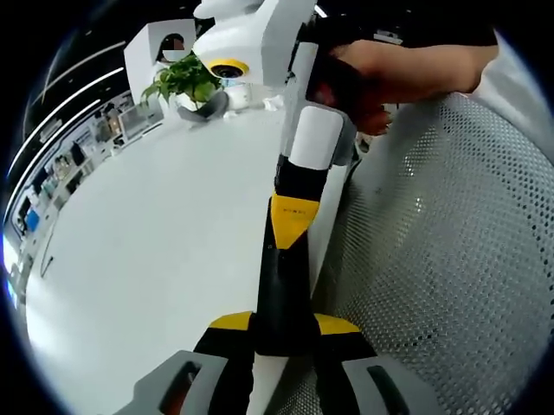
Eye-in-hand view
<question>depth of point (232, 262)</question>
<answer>about 157 mm</answer>
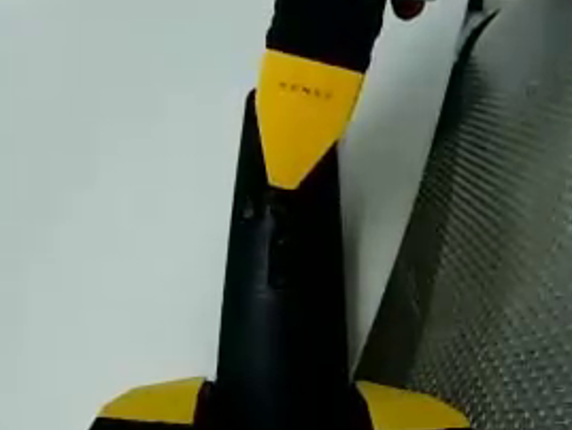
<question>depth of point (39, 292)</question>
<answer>about 152 mm</answer>
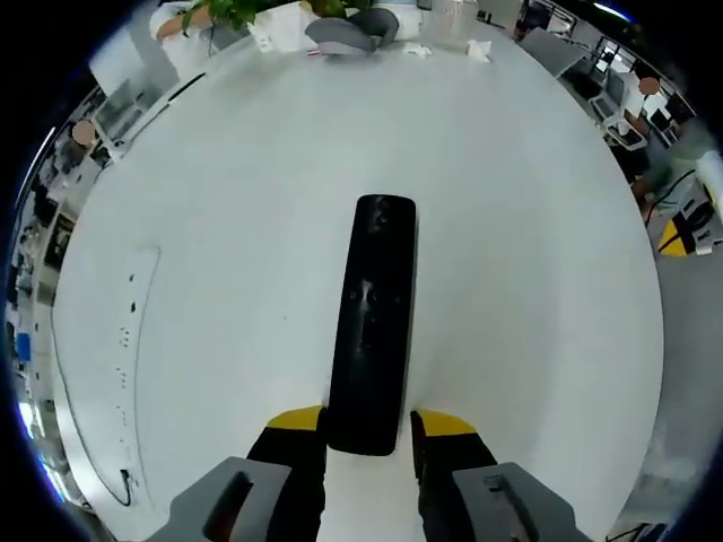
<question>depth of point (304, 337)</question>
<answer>about 134 mm</answer>
